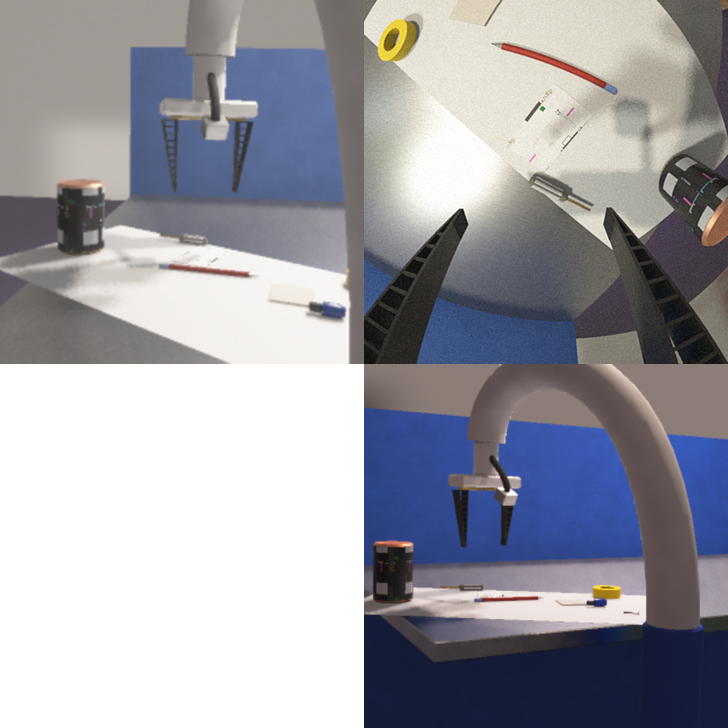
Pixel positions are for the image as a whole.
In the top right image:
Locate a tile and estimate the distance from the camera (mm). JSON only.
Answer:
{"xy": [474, 11], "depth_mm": 114}

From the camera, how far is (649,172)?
206 millimetres

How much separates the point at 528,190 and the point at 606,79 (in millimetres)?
159

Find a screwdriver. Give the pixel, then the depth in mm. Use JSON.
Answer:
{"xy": [552, 191], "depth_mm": 203}

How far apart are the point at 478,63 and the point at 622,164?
0.665ft

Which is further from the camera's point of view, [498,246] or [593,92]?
[498,246]

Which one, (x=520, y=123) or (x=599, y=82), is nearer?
(x=599, y=82)

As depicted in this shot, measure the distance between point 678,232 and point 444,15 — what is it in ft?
6.500

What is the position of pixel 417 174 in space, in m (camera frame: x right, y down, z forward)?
(-0.185, -0.012, 0.206)

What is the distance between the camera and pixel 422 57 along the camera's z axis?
13.5cm

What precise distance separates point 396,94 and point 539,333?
0.657 meters

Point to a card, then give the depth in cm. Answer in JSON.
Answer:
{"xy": [548, 128], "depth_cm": 18.2}

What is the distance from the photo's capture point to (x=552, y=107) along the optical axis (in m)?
0.171

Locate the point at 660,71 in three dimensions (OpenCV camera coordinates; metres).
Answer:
(0.133, -0.128, 0.146)

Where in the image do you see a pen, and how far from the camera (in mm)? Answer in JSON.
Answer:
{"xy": [557, 65], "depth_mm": 145}

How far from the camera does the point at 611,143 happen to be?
0.189 m

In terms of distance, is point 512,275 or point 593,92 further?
point 512,275

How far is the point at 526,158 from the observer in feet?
0.649

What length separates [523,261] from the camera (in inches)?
11.18

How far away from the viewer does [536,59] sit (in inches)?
5.70

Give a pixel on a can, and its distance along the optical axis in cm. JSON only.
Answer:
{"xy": [697, 197], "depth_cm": 13.4}

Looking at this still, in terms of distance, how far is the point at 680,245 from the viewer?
1.420 meters
